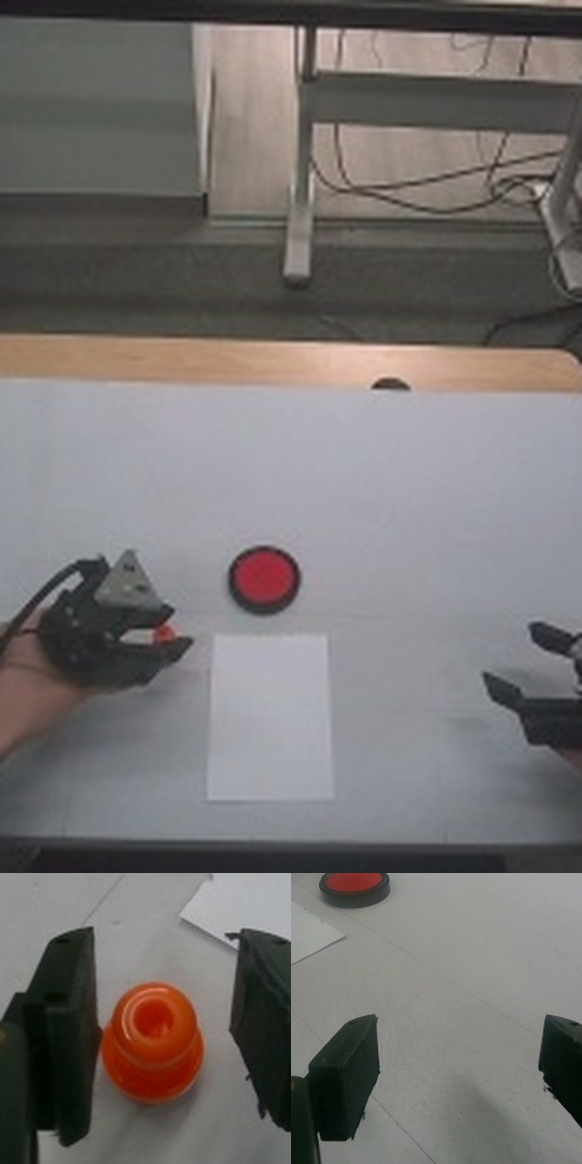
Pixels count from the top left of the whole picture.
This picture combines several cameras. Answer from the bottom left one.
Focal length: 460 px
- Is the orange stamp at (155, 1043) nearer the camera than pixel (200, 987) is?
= yes
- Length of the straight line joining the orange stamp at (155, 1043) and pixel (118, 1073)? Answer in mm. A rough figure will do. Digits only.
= 13
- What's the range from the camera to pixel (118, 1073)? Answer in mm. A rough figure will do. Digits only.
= 105
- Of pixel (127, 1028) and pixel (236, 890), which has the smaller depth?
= pixel (127, 1028)
